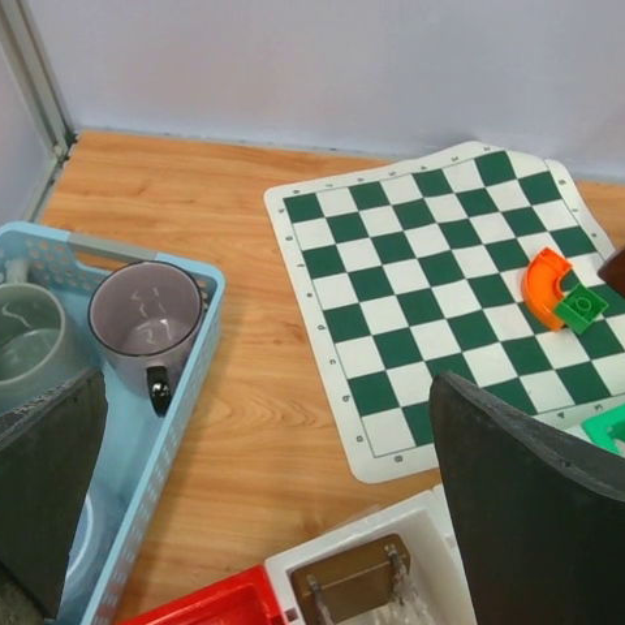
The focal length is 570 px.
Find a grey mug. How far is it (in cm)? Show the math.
Pixel: (146, 300)
Endpoints: (88, 309), (190, 349)
Size in pixels = sqrt((190 - 88)**2 + (349 - 309)**2) = 110 px
True size ~ 8.8 cm
Depth = focal length * true size / size in pixels = 570 * 8.8 / 110 = 45.6 cm
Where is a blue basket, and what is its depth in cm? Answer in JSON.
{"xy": [54, 250], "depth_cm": 49.2}
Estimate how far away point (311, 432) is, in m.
0.476
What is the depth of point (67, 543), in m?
0.120
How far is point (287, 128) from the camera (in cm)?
65.4
